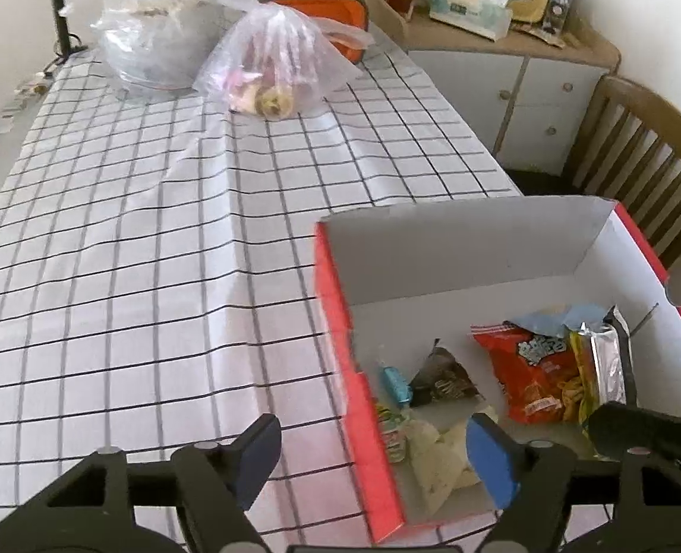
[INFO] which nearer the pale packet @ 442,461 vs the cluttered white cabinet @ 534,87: the pale packet
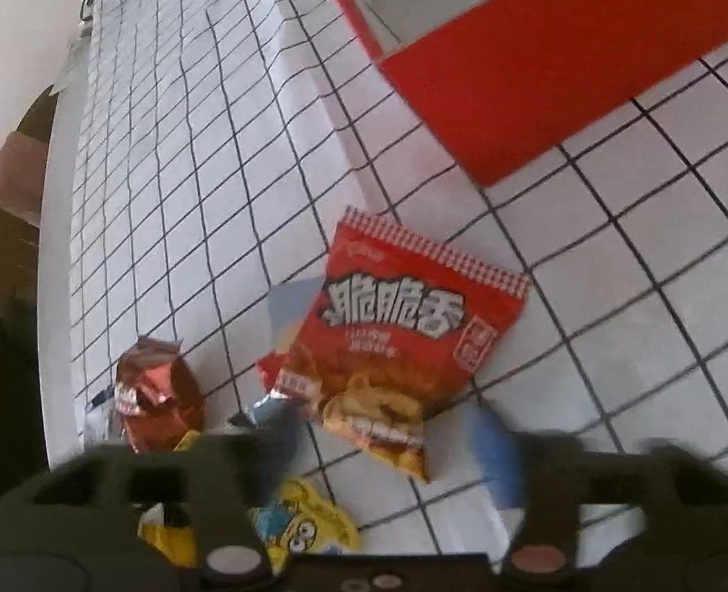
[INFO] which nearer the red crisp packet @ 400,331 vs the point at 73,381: the red crisp packet @ 400,331
